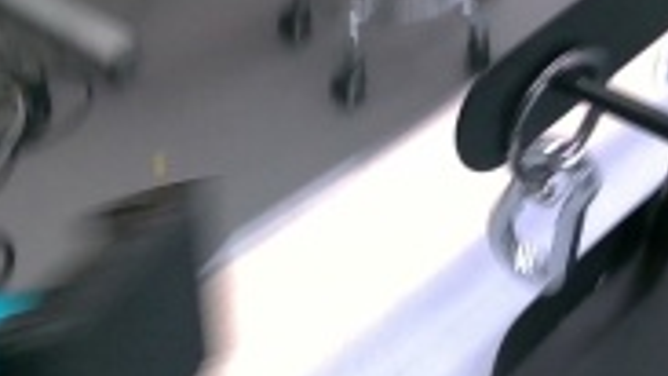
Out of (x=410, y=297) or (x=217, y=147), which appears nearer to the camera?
(x=410, y=297)

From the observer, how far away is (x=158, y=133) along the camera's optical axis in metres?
1.550

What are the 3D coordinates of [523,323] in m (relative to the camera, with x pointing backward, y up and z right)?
(-0.282, -0.049, 0.070)

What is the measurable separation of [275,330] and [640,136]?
19.4 cm

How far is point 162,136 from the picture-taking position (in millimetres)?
1543

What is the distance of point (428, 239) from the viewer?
0.355 metres

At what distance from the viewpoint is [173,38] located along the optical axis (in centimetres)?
174.4

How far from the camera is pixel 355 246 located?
0.360 meters

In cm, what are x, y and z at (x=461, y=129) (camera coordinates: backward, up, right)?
(-13.6, 1.0, 2.3)

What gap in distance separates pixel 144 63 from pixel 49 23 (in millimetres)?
222

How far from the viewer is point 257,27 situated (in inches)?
67.79

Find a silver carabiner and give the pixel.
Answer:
(538, 217)

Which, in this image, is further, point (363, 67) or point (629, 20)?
point (363, 67)

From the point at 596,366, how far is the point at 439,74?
126.7 cm

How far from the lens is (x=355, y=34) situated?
1.561m

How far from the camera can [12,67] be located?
69.05 inches

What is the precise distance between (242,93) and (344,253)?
1.255 m

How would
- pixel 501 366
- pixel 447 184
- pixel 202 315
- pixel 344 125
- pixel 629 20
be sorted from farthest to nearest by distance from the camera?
pixel 344 125 > pixel 447 184 > pixel 501 366 > pixel 629 20 > pixel 202 315
